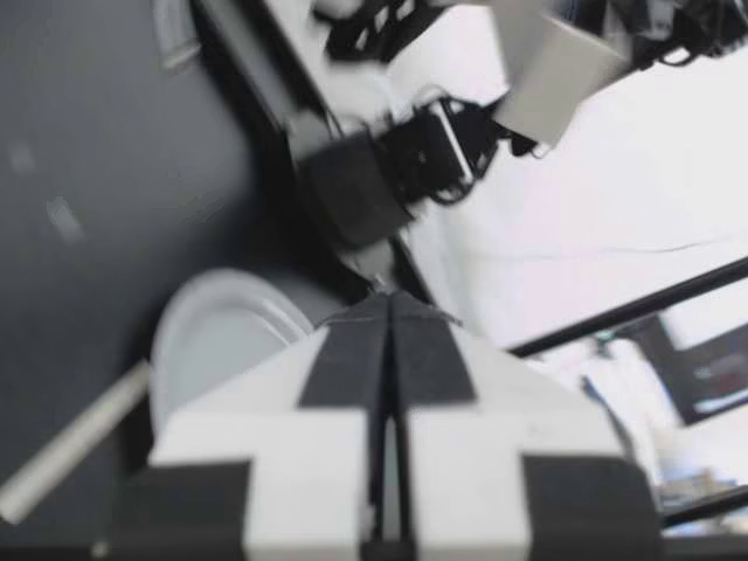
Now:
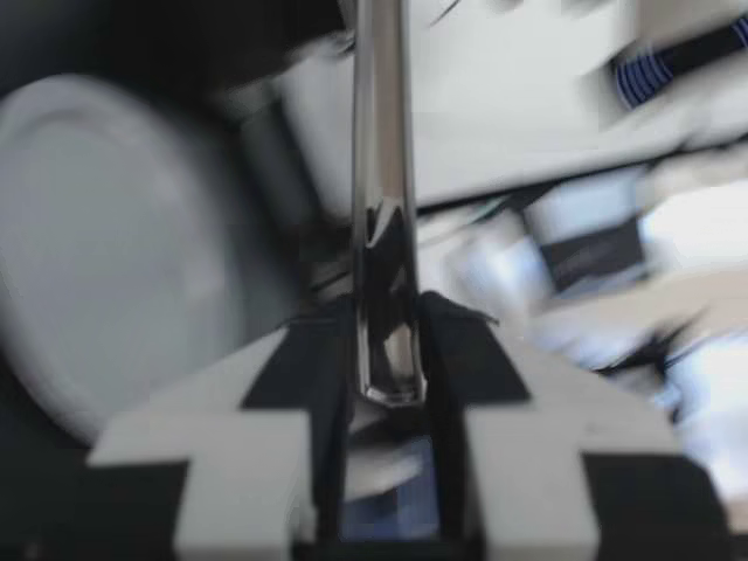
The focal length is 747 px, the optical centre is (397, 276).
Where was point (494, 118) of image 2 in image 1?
[584, 261]
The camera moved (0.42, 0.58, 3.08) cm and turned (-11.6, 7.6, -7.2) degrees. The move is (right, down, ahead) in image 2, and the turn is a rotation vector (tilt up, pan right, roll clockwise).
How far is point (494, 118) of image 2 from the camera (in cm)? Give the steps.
In image 1: (584, 261)
Lens distortion: small
With the camera's turn undone = (584, 261) rotated by (11.6, -7.6, 7.2) degrees = (494, 127)
Parallax in y = 127 − 118 = 9 px, too small to triangulate
Estimated depth ≈ 99.6 cm
